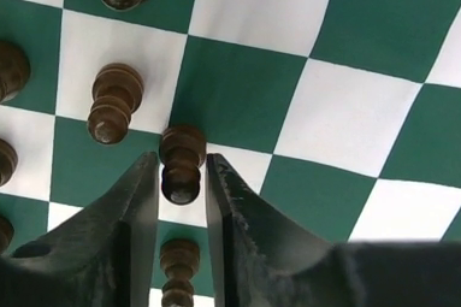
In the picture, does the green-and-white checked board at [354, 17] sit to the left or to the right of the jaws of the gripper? right
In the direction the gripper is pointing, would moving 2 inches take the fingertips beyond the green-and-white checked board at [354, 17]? yes
